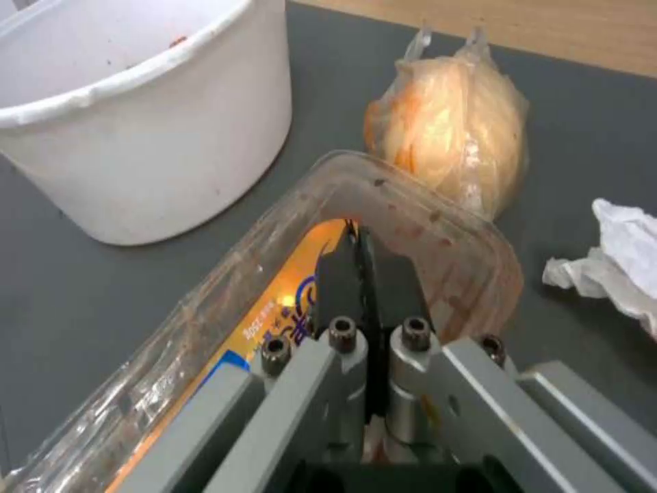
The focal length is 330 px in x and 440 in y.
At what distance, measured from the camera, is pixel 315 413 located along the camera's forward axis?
0.233ft

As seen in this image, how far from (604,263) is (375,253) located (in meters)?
0.098

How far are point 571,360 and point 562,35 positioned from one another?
0.813 feet

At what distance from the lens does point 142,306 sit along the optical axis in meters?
0.200

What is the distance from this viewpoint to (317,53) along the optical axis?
1.151 feet

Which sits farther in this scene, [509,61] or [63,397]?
[509,61]

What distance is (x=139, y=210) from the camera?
207 mm

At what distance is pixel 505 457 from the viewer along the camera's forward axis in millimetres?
62

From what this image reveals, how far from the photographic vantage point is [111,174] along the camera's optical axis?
0.185m

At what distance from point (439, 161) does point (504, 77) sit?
2.20 inches

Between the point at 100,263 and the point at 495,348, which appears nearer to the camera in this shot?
the point at 495,348

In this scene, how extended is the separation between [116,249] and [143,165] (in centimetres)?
7.2

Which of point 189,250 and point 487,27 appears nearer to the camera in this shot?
point 189,250

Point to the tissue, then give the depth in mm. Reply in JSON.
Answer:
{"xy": [613, 263], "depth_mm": 126}

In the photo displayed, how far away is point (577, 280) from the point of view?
140 millimetres

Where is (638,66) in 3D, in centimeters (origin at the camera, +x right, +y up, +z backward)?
(22.7, 9.8, -24.2)

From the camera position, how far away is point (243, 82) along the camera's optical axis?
0.206 meters

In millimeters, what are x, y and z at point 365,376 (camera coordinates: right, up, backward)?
(10, -27, -90)
